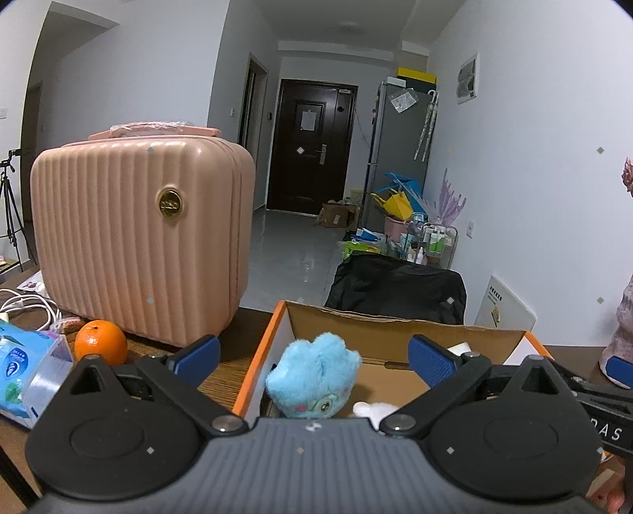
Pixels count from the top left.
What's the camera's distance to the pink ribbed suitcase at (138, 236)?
Around 0.25 meters.
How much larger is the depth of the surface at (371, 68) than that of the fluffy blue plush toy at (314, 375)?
Around 3.46 meters.
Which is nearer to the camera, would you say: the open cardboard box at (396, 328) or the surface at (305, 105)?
The open cardboard box at (396, 328).
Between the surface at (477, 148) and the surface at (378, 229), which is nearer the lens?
The surface at (477, 148).
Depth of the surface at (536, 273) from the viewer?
Around 0.90 meters.
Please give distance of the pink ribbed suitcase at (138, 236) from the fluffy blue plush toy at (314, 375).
Around 0.21 meters.
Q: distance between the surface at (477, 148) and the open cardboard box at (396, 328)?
Around 1.68 meters.
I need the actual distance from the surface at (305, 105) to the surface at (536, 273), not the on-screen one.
Around 4.08 meters.
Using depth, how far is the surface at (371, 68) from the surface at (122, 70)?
Around 3.40 meters.
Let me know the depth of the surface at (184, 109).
Around 2.12 meters.
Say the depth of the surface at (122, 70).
Around 1.96 meters.
